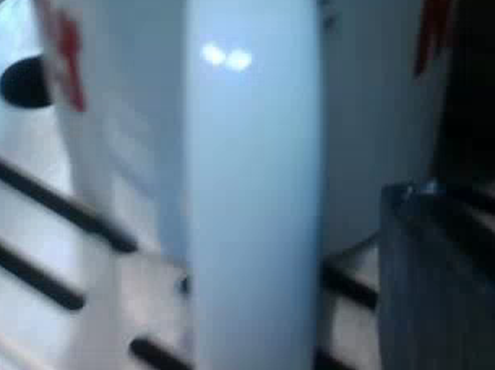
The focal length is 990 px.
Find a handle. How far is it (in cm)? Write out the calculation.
Position in the image: (252, 17)
Edge pixels: (185, 160), (322, 160)
Size in the image = 322 - 185 = 137 px
Physical size ≈ 1.7 cm
Distance = focal length · physical size / size in the image = 990 · 1.7 / 137 = 12.3 cm
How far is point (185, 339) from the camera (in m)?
0.183
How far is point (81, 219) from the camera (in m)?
0.205
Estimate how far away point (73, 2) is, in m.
0.161
